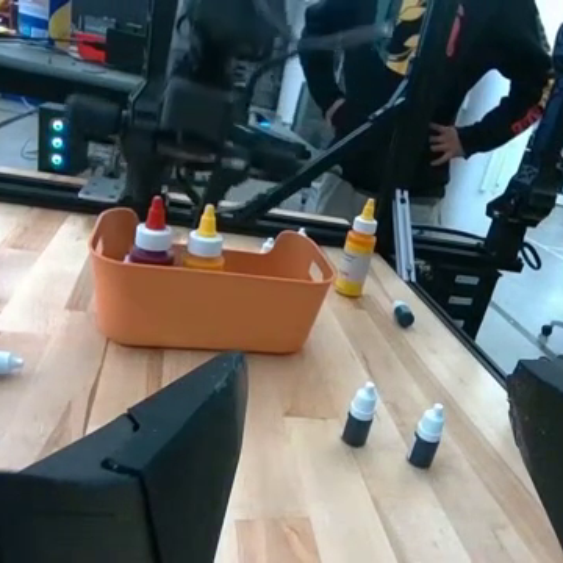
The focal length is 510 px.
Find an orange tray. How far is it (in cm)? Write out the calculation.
Position in the image: (244, 307)
Opposite edges: (93, 272), (321, 304)
Size in pixels = sqrt((321 - 93)^2 + (304 - 272)^2) = 230 px
Physical size ≈ 18.7 cm
Depth = focal length * physical size / size in pixels = 510 * 18.7 / 230 = 41.5 cm
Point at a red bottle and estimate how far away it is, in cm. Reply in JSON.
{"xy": [154, 235], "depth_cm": 43.0}
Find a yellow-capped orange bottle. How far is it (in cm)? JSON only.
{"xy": [358, 247], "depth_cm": 63.6}
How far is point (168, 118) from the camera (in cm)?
38.3
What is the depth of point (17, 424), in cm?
32.9
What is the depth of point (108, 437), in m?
0.066
